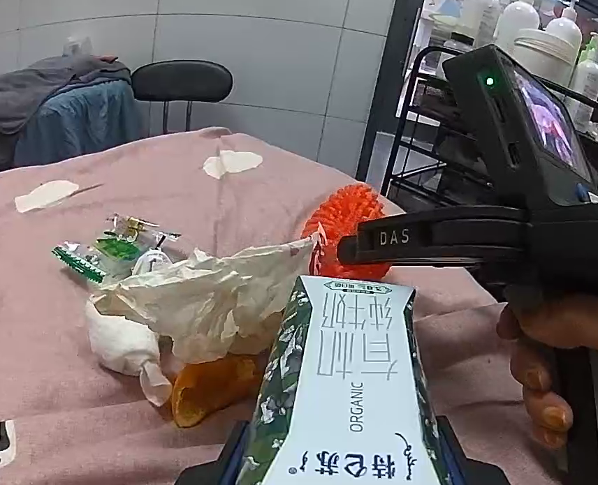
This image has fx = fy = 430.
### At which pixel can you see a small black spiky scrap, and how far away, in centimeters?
Not in this picture.

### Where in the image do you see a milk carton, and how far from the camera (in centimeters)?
(342, 403), 9cm

